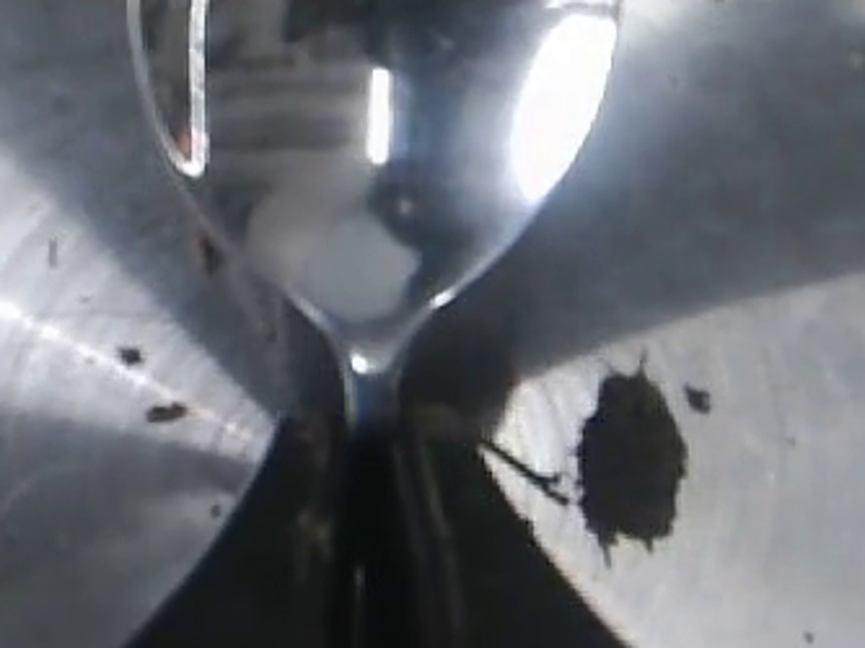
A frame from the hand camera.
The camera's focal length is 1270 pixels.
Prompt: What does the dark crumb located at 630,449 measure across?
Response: Roughly 11 mm.

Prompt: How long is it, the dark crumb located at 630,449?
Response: Roughly 18 mm.

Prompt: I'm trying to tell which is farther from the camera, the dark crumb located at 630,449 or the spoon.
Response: The dark crumb.

